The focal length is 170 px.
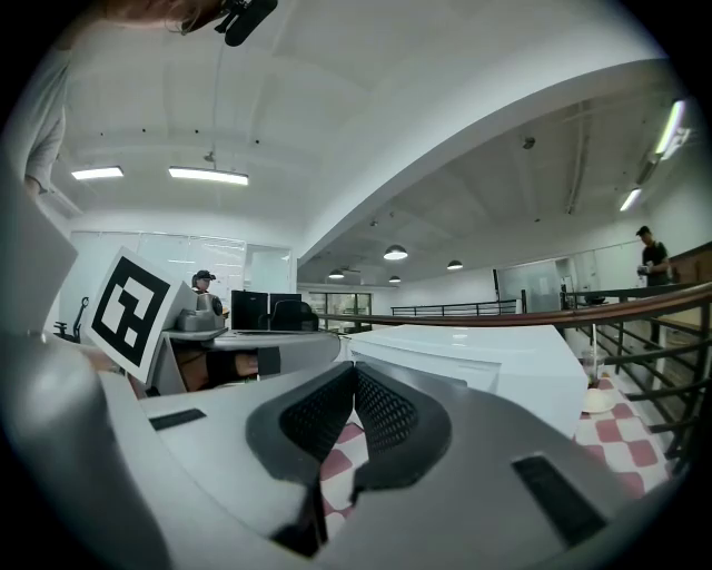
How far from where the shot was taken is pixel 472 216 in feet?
13.071

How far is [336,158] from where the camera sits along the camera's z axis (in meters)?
2.167

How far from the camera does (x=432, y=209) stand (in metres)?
3.824

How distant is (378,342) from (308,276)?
561.4cm

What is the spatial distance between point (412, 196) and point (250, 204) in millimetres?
3397

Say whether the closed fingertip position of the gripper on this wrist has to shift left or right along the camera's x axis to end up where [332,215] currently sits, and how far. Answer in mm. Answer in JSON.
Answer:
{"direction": "left", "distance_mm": 325}

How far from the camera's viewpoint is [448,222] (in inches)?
171.28

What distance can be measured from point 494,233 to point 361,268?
4.785 meters

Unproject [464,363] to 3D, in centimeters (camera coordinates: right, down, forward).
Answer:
(14.4, 10.5, 19.0)

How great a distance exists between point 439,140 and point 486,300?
572.5 centimetres

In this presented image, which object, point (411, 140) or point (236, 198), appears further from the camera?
point (236, 198)

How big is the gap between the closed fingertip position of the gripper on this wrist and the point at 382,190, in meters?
1.593

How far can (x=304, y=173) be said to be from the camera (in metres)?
2.770

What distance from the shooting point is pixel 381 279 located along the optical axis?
673.1cm

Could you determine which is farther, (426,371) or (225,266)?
(225,266)

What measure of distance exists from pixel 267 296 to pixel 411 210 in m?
3.786

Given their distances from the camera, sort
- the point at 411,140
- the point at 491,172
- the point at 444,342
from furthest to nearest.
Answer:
1. the point at 491,172
2. the point at 411,140
3. the point at 444,342

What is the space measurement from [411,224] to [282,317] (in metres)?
4.394

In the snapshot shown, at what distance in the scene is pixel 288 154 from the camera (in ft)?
7.676

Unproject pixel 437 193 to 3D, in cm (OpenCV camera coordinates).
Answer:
(178.4, -200.5, 321.6)

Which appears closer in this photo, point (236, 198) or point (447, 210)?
point (236, 198)

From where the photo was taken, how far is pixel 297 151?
7.648 ft

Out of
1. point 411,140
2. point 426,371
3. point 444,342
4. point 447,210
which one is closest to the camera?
point 426,371

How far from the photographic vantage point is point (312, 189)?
9.946 feet

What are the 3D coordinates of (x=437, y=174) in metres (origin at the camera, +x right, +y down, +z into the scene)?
(1.551, -2.103, 2.687)

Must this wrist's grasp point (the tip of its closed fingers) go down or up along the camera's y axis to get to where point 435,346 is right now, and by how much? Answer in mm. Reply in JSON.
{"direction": "down", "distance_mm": 48}

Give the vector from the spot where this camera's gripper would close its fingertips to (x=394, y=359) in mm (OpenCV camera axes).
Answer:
(76, 83, 182)
